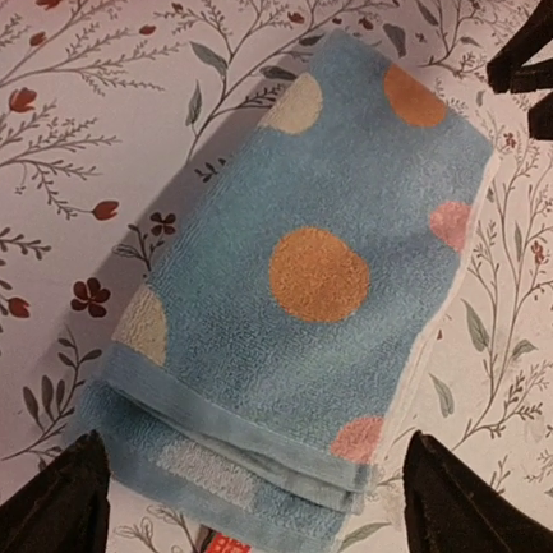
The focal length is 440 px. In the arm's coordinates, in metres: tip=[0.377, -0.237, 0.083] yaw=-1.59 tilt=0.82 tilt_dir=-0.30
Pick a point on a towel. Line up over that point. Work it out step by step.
Towel: at (238, 400)
Where the gripper would land: (207, 432)
Error right in the picture: about 0.011 m
Error up in the picture: about 0.013 m
Picture right, in the arm's axes = (cos(yaw), sin(yaw)) = (cos(-1.59), sin(-1.59)) = (-0.019, -1.000)
Picture up, in the arm's axes = (-sin(yaw), cos(yaw)) = (1.000, -0.019)
Move = error right * picture right + error up * picture up = 0.011 * (-0.019, -1.000) + 0.013 * (1.000, -0.019) = (0.013, -0.011) m
New position = tip + move = (0.377, -0.237) + (0.013, -0.011) = (0.390, -0.248) m
Distance to move = sqrt(0.013^2 + (-0.011)^2) = 0.017 m
Lined up before the move (within 0.02 m)? 0.017 < 0.02, so yes
